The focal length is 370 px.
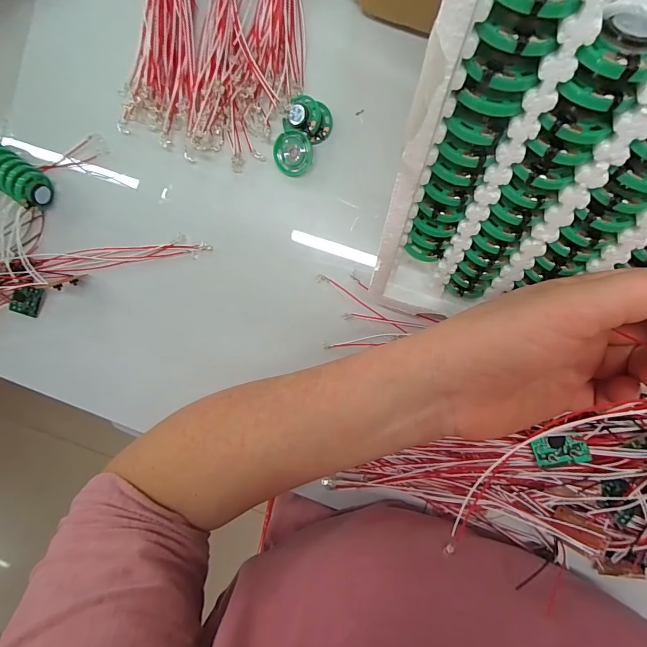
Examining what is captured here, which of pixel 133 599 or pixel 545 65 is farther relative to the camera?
pixel 133 599

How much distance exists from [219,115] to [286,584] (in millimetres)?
297

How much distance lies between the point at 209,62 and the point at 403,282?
0.201 metres

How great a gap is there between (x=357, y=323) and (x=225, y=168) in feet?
0.494

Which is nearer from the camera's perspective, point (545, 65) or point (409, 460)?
point (545, 65)

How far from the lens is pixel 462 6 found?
0.105 metres

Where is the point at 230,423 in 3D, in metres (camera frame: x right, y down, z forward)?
(-0.052, 0.056, 0.210)

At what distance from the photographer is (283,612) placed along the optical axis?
177mm

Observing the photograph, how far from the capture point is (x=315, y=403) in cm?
19.2

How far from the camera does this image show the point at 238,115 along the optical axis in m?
0.264

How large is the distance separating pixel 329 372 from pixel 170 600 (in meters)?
0.129

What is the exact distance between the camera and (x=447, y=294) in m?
0.234

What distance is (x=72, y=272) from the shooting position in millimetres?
299

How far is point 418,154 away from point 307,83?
158 millimetres

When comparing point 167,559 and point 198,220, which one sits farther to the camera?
point 198,220

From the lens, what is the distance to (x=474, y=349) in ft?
0.506

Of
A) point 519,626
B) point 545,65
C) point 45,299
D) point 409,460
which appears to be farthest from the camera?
point 45,299

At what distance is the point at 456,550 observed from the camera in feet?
0.676

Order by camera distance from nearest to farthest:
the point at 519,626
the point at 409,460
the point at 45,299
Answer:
1. the point at 519,626
2. the point at 409,460
3. the point at 45,299

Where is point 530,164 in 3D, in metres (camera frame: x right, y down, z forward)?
(0.086, -0.066, 0.149)

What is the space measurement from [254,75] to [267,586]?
1.035ft

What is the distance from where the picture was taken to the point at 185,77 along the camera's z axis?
258mm

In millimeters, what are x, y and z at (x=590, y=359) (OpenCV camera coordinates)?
(135, 18, 182)
